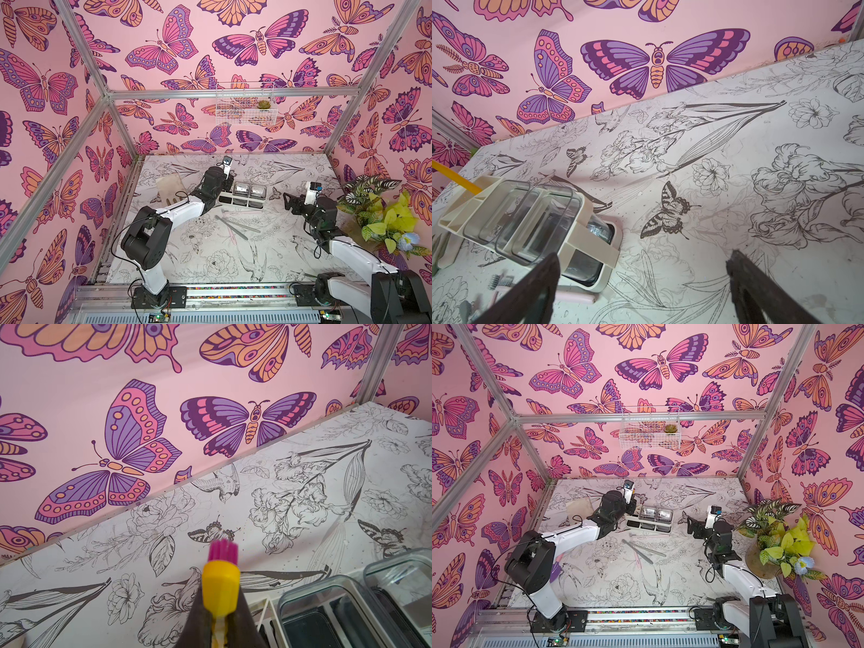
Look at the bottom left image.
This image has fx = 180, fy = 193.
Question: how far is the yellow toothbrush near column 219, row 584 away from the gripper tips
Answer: 3 centimetres

